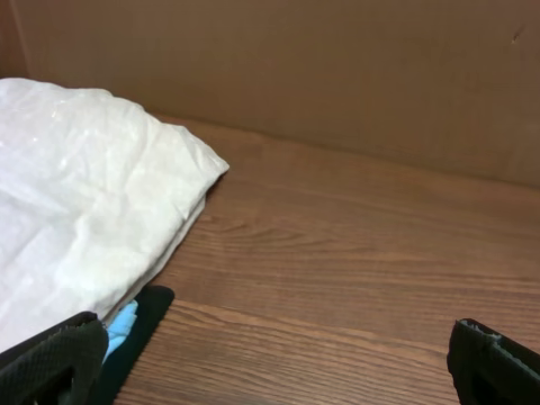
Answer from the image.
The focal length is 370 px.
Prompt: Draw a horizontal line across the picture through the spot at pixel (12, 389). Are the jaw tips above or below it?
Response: Above.

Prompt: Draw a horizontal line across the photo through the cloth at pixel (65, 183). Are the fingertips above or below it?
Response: Below.

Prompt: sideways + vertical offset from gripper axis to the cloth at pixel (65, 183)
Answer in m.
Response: 0.187 metres to the left / 0.053 metres down.

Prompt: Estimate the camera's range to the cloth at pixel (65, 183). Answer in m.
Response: 0.320 metres.

